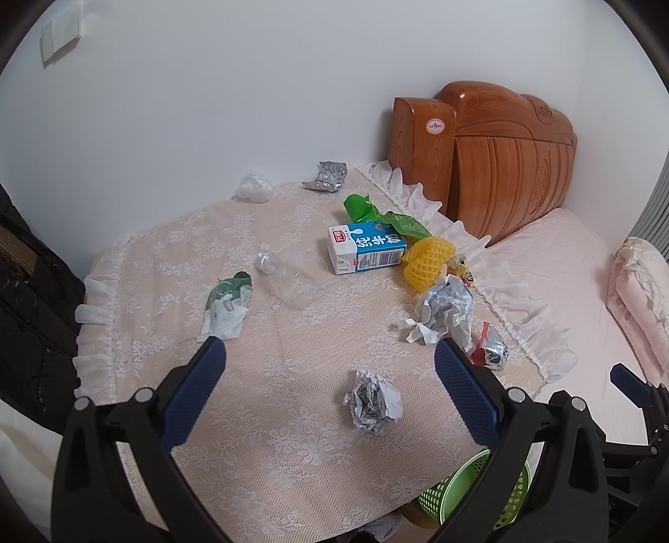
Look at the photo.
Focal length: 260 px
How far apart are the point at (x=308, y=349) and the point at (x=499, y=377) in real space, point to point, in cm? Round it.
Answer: Around 25 cm.
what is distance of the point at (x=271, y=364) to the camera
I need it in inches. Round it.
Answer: Around 11 in.
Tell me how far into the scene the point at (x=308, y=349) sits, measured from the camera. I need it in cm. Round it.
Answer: Around 30 cm.
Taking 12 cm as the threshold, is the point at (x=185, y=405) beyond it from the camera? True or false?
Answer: False.
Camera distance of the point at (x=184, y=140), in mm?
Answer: Around 375 mm.
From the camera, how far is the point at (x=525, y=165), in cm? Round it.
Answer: Around 65 cm.
